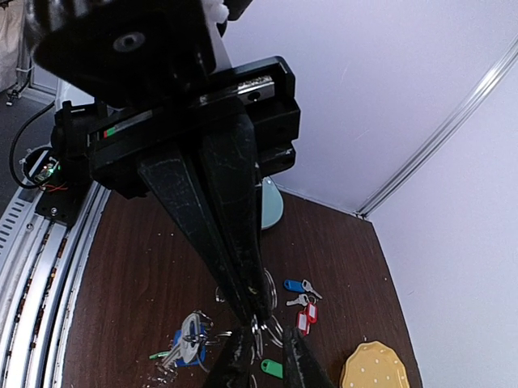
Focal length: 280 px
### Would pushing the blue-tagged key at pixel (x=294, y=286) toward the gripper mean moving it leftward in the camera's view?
yes

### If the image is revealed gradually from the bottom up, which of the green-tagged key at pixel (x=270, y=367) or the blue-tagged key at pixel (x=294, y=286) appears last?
the blue-tagged key

